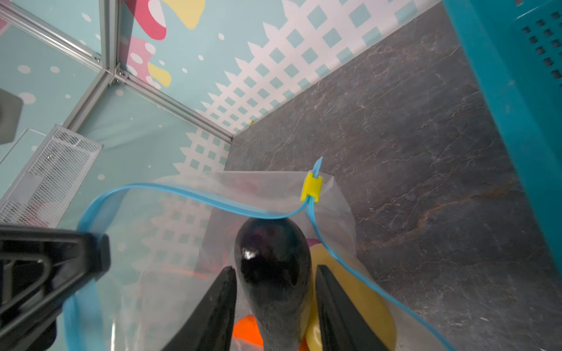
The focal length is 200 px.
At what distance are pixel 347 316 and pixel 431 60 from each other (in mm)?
330

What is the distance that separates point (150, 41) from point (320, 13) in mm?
439

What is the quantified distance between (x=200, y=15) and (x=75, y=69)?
43.9 cm

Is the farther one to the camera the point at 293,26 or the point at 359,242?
the point at 293,26

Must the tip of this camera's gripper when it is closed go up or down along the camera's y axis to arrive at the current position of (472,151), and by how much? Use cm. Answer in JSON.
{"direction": "up", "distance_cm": 6.6}

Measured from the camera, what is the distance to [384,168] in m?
0.260

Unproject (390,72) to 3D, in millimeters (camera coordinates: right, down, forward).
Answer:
(181, -140, 311)

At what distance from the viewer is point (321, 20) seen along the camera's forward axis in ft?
1.269

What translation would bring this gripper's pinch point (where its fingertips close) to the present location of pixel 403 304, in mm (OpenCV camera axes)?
(127, 76, 99)

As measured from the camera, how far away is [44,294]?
72 mm

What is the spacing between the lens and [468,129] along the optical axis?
207 mm

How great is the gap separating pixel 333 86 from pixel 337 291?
39.8cm

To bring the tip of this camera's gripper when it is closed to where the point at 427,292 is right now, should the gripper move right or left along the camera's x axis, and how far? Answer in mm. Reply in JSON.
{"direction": "right", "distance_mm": 144}

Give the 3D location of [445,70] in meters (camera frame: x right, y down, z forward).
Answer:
(0.214, -0.115, 0.248)

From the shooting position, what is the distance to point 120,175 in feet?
1.928

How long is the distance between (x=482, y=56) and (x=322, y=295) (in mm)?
170

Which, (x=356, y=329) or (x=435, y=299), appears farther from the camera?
(x=435, y=299)

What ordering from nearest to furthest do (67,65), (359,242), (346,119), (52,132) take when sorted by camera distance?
(359,242) < (346,119) < (52,132) < (67,65)

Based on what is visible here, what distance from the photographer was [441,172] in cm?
21.1

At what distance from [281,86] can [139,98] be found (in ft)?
1.580

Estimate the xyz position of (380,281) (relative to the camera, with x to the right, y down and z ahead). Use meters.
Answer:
(0.115, 0.118, 0.217)

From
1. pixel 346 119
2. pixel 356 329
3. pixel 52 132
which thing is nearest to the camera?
pixel 356 329

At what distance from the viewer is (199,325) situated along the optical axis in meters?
0.064

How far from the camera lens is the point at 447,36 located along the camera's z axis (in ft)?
0.856

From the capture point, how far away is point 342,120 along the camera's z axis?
351 mm

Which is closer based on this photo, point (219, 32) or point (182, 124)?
point (219, 32)

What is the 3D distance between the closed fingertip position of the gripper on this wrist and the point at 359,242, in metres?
0.192
